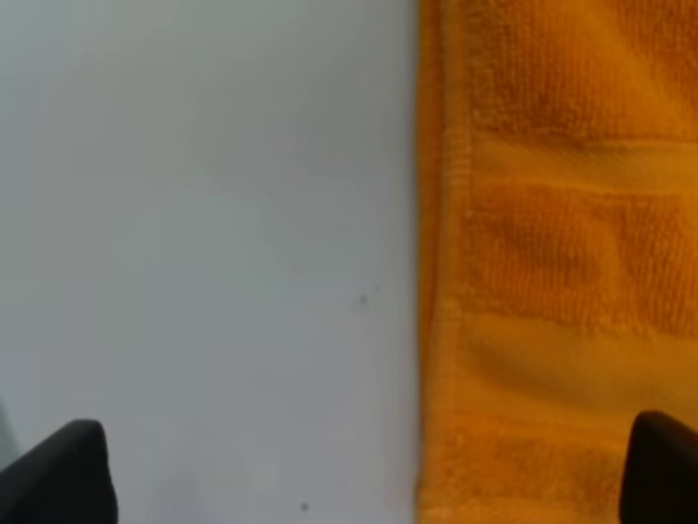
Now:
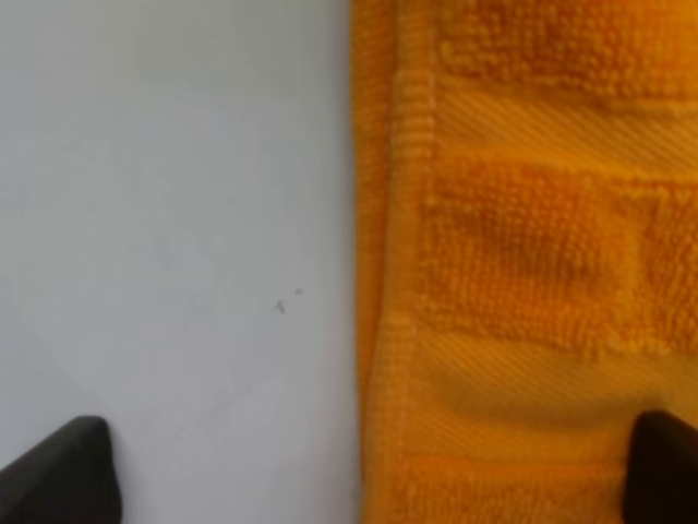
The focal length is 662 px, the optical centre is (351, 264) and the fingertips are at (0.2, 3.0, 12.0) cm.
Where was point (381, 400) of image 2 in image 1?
[435, 367]
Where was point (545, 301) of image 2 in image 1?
[552, 286]
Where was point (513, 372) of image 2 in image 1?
[531, 343]
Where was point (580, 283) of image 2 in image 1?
[575, 271]
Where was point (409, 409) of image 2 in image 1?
[456, 375]
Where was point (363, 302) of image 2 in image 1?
[422, 294]
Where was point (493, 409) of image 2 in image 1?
[518, 375]
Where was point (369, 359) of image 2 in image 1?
[426, 338]
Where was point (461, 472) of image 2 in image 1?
[496, 427]
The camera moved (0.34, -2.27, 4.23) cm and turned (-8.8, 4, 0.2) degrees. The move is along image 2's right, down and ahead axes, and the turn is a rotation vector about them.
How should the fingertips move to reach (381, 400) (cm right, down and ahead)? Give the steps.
Match in image 1: (435, 367)
Lens distortion: small
Without the rotation = (435, 367) rotated by (8.8, -4, -0.2) degrees = (388, 264)
Parallax in y = 264 - 400 = -136 px
Pixels from centre = 264 - 264 = 0 px
Depth = (focal length · move down - pixels from centre · move ahead) / parallax = (662 · (-2.27) - 0 · 4.23) / (-136) = (-1502.74 - 0) / (-136) = -1502.74 / (-136) = 11.0 cm
Right of the camera = (x - centre x) · depth / focal length = (381 - 351) · 11.0 / 662 = 0.5 cm
Down from the camera = (y - centre y) · depth / focal length = (400 - 264) · 11.0 / 662 = 2.3 cm
Offset = (right, down, depth) - fingertips = (0.5, 2.3, 11.0) - (0.2, 3.0, 12.0) = (0.3, -0.7, -1.0) cm
Would closing now pinch that exact spot? maybe
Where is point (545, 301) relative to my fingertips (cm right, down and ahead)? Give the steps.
Match in image 1: (552, 286)
Lens distortion: small
Without the rotation = (552, 286) rotated by (8.8, -4, -0.2) degrees = (503, 184)
Parallax in y = 184 - 301 = -117 px
Pixels from centre = 184 - 264 = -80 px
Depth = (focal length · move down - pixels from centre · move ahead) / parallax = (662 · (-2.27) - (-80) · 4.23) / (-117) = (-1502.74 - (-338.4)) / (-117) = -1164.34 / (-117) = 10.0 cm
Right of the camera = (x - centre x) · depth / focal length = (545 - 351) · 10.0 / 662 = 2.9 cm
Down from the camera = (y - centre y) · depth / focal length = (301 - 264) · 10.0 / 662 = 0.6 cm
Offset = (right, down, depth) - fingertips = (2.9, 0.6, 10.0) - (0.2, 3.0, 12.0) = (2.7, -2.4, -2.0) cm
Would closing now pinch that exact spot? no
